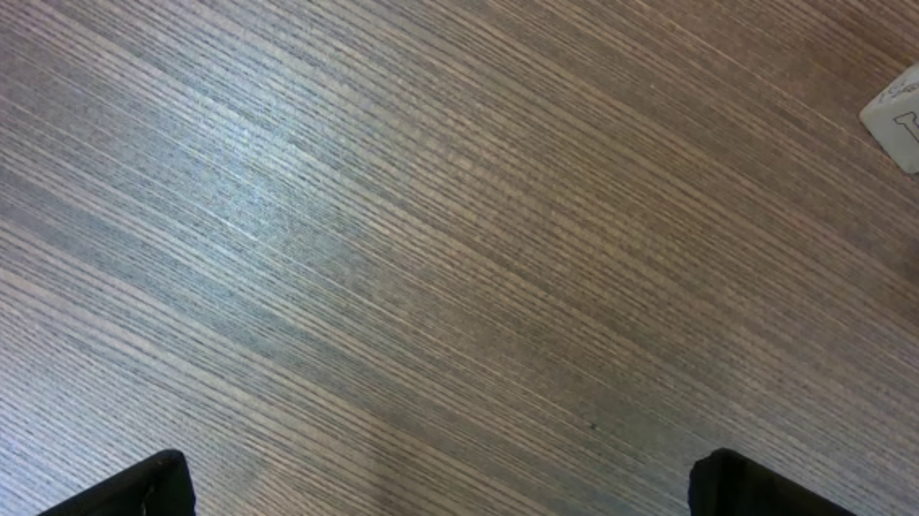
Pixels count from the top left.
For alignment with the white cube at (914,118), how should the TCP move across and up or down in its own frame? Roughly is fine. -> I'd say 0.16 metres to the right and 0.05 metres up.
Give me the range from the camera to the white cube at (914,118). Roughly is fine. -> It's about 0.18 metres away.
